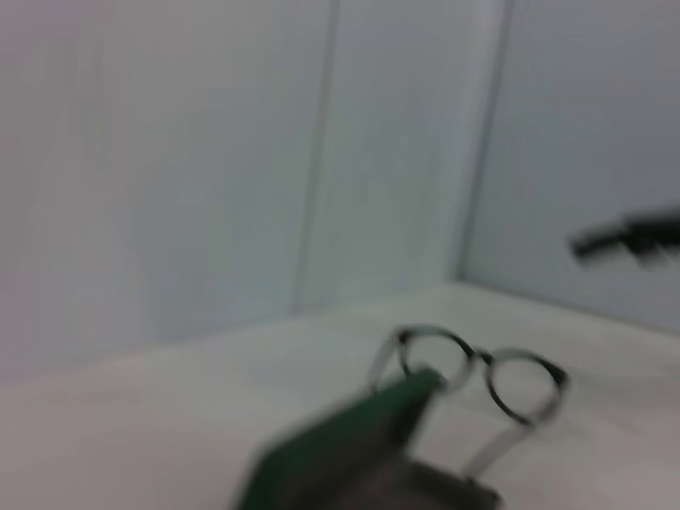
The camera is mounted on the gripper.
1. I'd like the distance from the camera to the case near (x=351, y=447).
29.9 centimetres, roughly.
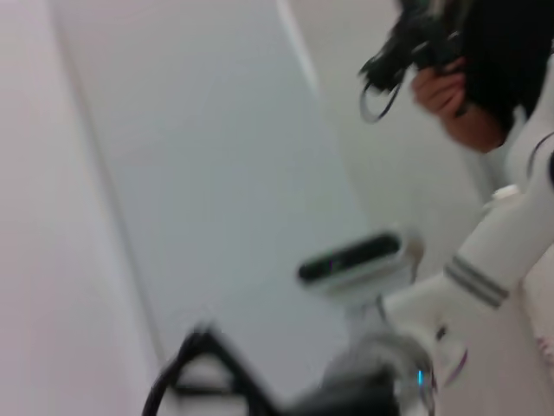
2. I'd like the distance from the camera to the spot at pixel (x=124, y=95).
88.6 centimetres, roughly.
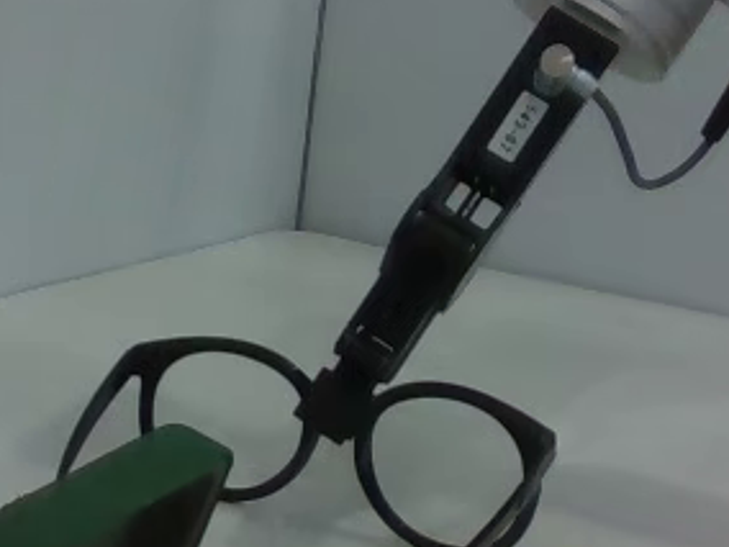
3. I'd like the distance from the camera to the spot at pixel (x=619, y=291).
91.9 centimetres, roughly.
